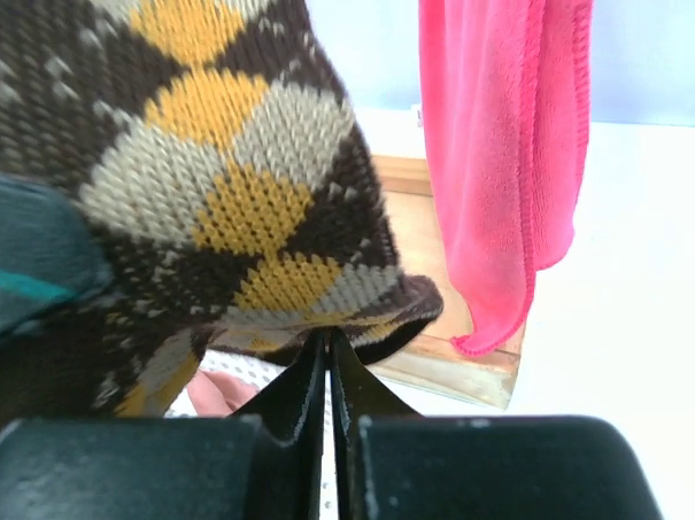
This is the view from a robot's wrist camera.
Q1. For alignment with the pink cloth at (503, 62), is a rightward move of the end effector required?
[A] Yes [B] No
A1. A

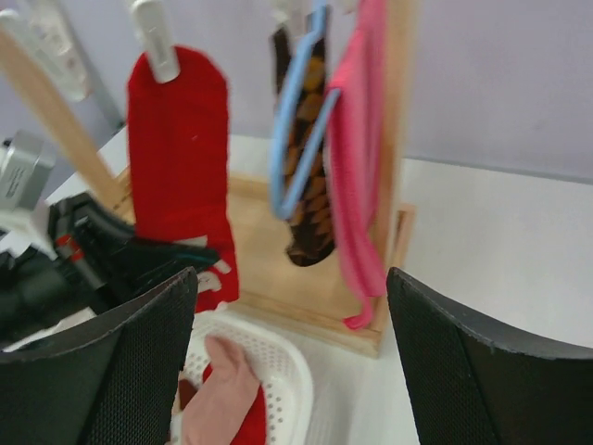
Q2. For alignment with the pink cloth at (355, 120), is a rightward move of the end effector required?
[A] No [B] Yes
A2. B

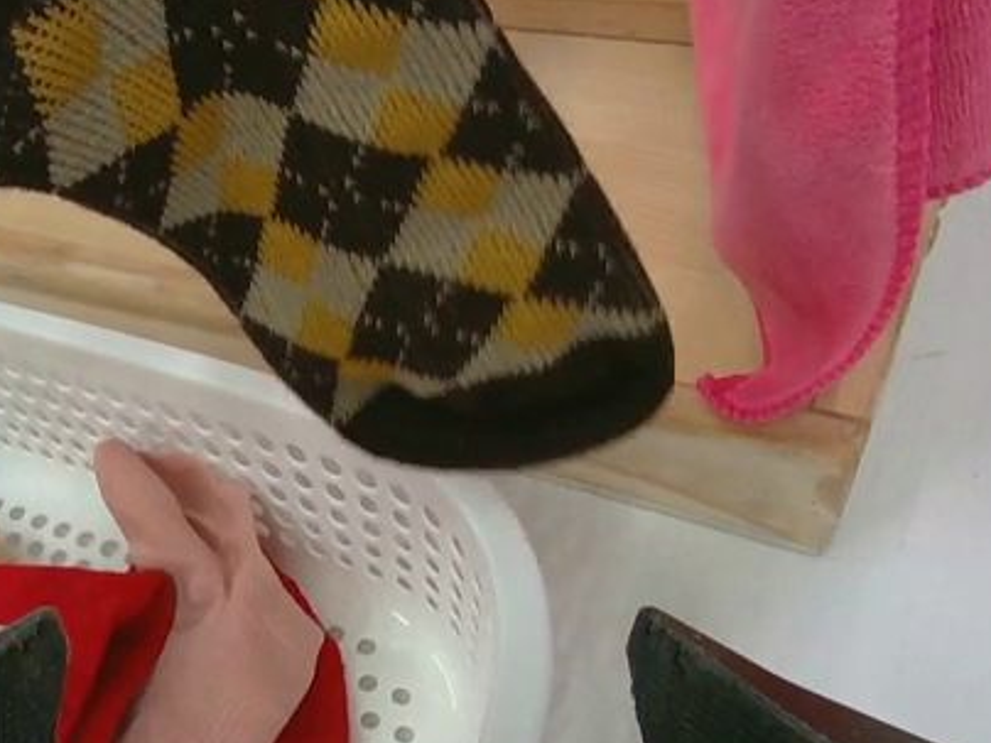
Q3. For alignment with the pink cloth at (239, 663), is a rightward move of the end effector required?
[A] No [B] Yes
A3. A

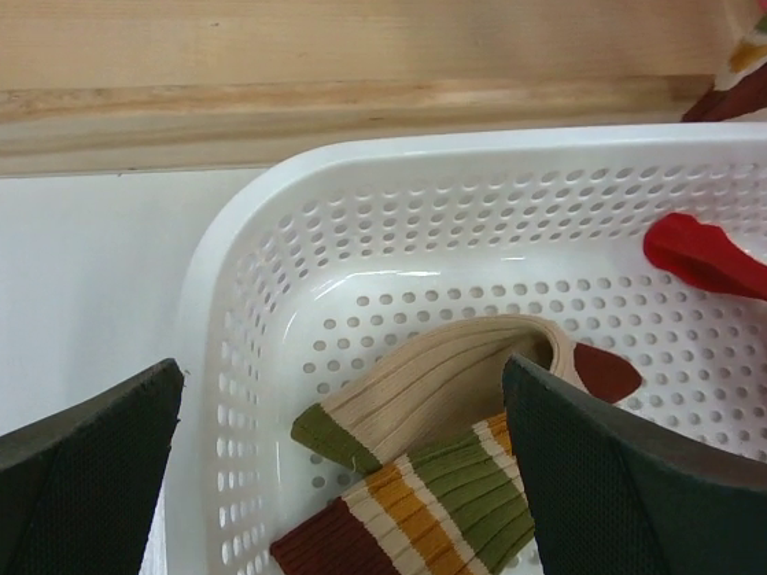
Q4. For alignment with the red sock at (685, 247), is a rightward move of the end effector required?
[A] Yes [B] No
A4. A

